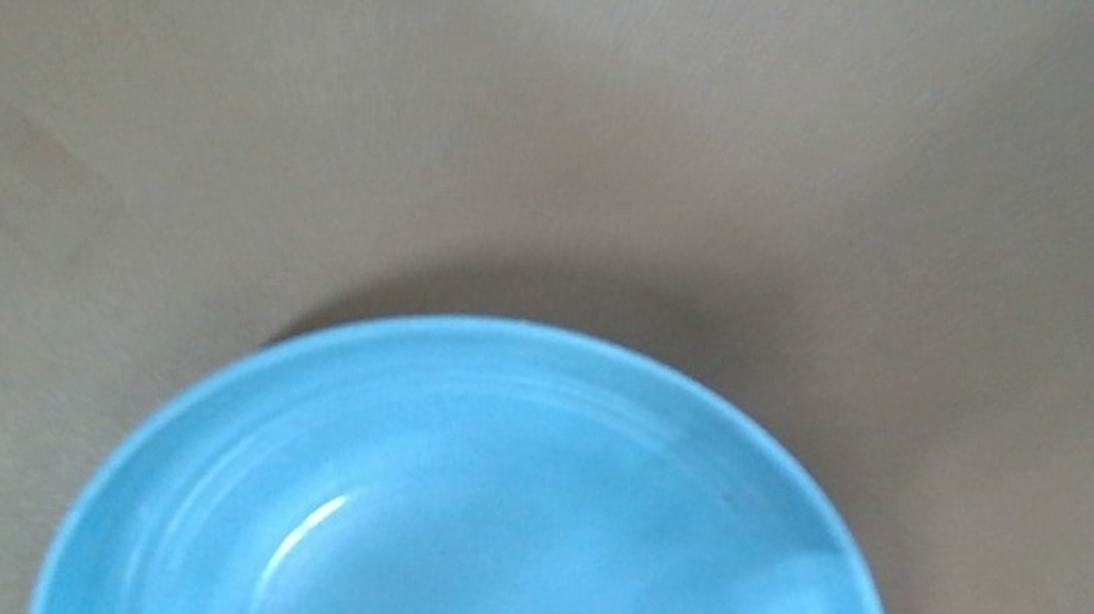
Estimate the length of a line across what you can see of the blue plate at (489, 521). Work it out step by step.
Actual size ≈ 18.1 cm
Opposite edges: (33, 605), (866, 573)
Size in the image = √((866 − 33)² + (605 − 573)²) = 834 px
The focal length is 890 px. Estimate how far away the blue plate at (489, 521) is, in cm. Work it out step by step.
Distance = focal length × actual size / size in the image = 890 × 18.1 / 834 = 19.3 cm
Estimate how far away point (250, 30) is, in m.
0.179
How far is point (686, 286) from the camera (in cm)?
19.6
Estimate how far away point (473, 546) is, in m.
0.208
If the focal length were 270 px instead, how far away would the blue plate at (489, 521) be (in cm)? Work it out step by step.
Distance = focal length × actual size / size in the image = 270 × 18.1 / 834 = 5.9 cm
